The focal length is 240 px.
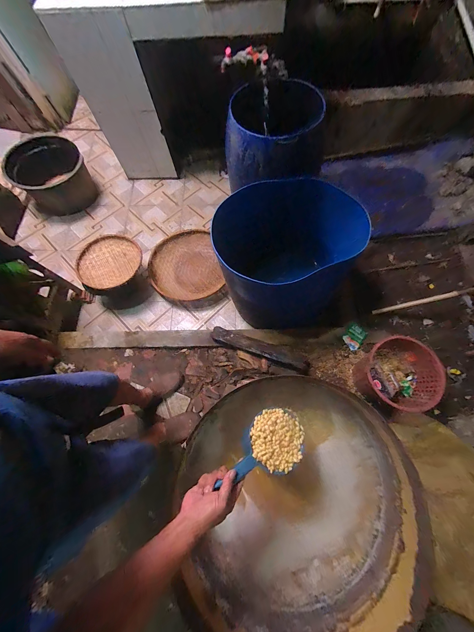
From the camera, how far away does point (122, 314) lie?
1562mm

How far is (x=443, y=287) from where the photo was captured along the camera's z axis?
128.3 centimetres

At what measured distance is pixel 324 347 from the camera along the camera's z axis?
123.7cm

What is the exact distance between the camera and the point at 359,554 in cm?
64.3

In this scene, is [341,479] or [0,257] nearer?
[341,479]

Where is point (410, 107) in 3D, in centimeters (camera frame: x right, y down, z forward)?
(92.8, -111.6, 122.5)

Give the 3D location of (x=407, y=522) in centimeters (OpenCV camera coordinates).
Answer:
(40.9, 49.4, 56.2)

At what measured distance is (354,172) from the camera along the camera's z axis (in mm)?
1446

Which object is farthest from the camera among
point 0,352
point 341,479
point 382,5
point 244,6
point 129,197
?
point 129,197

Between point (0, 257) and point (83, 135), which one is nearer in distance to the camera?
point (0, 257)

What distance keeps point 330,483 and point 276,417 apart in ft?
1.130

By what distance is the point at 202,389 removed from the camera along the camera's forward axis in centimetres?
123.9

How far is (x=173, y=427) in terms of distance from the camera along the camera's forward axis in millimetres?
1170

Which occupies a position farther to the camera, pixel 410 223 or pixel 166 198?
pixel 166 198

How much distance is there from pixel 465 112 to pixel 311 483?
1.953m

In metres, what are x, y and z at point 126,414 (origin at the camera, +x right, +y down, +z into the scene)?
(-0.535, 0.474, 1.182)

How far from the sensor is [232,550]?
668 millimetres

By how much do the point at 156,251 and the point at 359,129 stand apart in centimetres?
144.3

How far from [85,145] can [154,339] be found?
6.447 feet

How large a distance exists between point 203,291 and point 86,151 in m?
1.714

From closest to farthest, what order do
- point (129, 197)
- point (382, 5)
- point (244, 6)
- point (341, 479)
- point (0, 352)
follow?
point (0, 352) < point (341, 479) < point (244, 6) < point (382, 5) < point (129, 197)

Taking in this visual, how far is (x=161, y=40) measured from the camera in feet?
3.918

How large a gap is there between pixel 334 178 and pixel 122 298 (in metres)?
1.568
